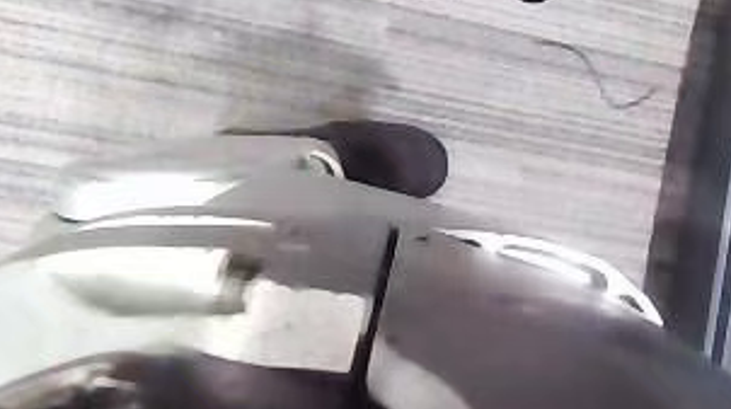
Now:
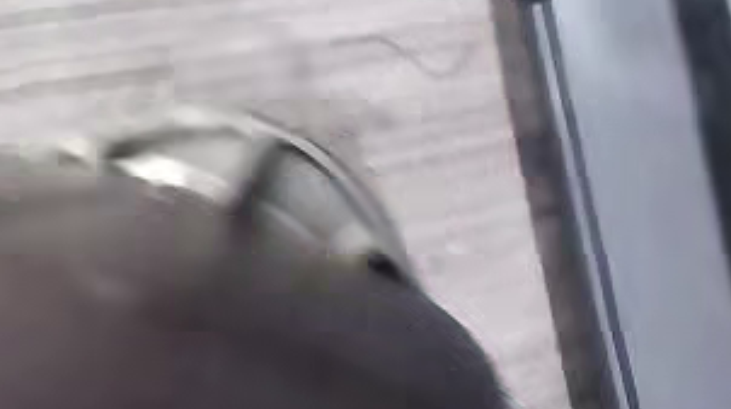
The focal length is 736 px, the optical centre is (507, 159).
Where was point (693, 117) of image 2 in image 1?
out of view
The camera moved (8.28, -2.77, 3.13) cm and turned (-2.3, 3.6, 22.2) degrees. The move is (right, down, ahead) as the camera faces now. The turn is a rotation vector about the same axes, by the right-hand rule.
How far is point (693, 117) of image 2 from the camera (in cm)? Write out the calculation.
Match in image 1: out of view, so can't triangulate
Depth ≈ 51.2 cm
